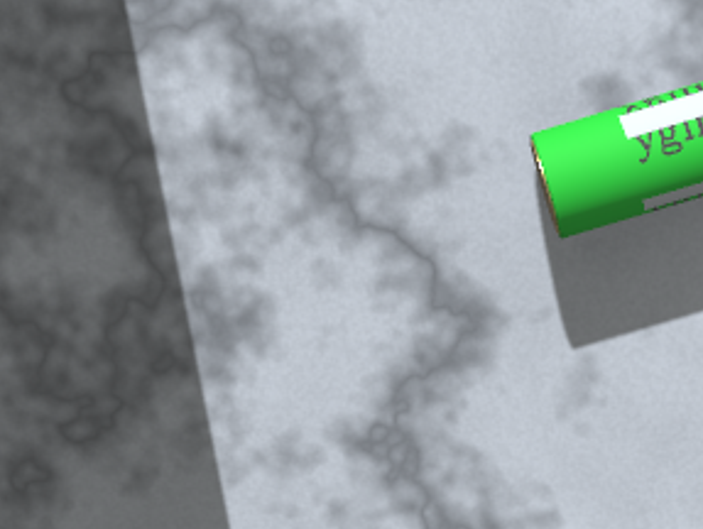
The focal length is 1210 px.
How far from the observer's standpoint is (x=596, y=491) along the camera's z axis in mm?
171

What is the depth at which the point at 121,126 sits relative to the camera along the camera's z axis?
0.168 meters

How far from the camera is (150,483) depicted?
0.578 ft

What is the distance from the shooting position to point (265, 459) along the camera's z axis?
174mm

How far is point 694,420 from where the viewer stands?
0.168 m

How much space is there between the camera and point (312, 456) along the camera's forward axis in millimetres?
174

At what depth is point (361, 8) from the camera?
0.163 meters

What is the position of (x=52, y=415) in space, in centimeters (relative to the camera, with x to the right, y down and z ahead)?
(-4.2, 2.1, 17.6)

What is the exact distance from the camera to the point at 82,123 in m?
0.169

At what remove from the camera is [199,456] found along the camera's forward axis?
175 millimetres
